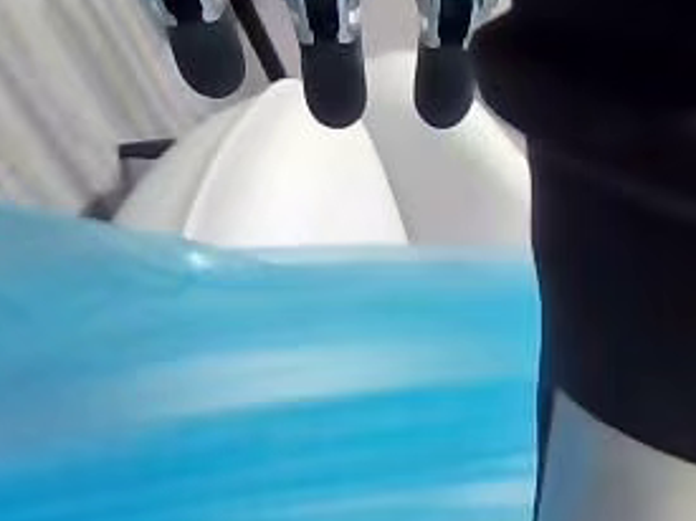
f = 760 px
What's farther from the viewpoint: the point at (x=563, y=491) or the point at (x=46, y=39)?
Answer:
the point at (x=46, y=39)
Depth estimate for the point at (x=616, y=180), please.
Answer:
5.0 cm
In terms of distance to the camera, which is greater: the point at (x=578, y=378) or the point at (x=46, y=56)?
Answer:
the point at (x=46, y=56)
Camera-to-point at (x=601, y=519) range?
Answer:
6.5 cm
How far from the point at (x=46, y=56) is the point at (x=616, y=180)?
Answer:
112.8 cm
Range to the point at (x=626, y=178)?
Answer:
4.9 cm
